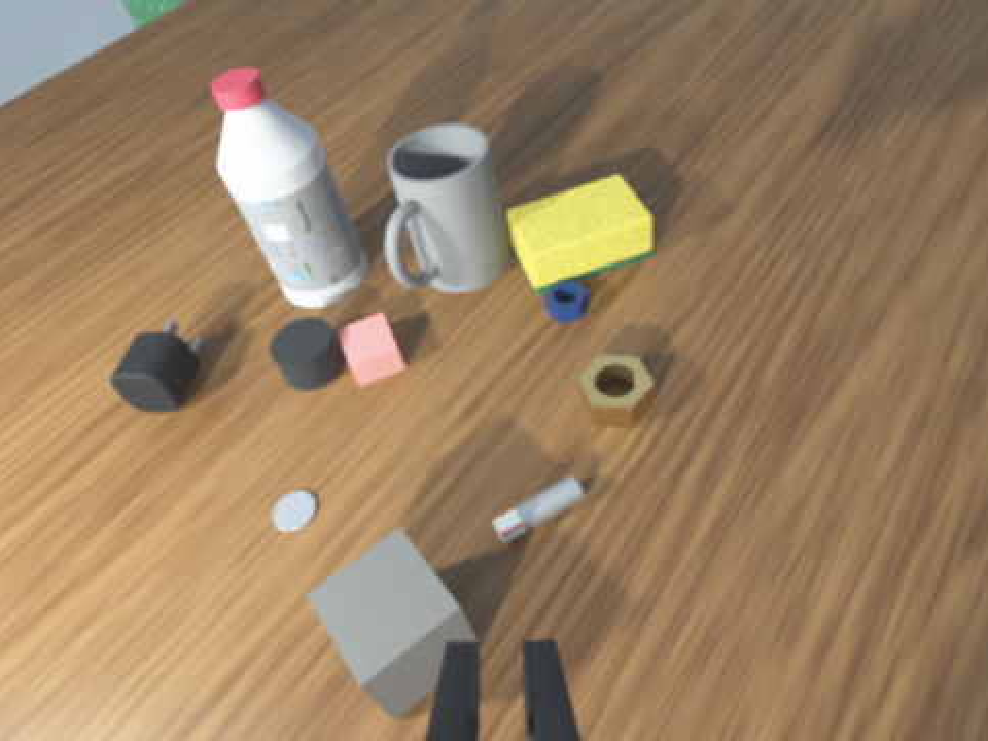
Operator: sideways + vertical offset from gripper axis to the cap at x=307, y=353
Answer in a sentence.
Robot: The in-plane displacement between the gripper axis and the cap at x=307, y=353 amounts to 12.4 cm to the left and 1.7 cm up.
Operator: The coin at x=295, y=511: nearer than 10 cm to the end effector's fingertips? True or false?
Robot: False
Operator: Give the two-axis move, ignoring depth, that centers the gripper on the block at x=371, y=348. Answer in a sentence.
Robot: Centering the claw on the block at x=371, y=348 means moving it 8.2 cm to the left and 1.9 cm up.
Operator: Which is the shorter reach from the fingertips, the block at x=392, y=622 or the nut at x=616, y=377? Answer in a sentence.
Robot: The hand is nearer to either the block at x=392, y=622 or the nut at x=616, y=377, and that one is the block.
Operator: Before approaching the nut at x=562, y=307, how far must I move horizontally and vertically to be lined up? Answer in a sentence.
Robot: For the TCP to aim directly at the nut at x=562, y=307, the required in-plane correction is 4.4 cm to the right and 4.5 cm up.
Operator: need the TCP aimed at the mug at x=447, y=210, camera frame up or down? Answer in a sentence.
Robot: As shown by the wrist cam, the gripper reaches the mug at x=447, y=210 in aim by moving up.
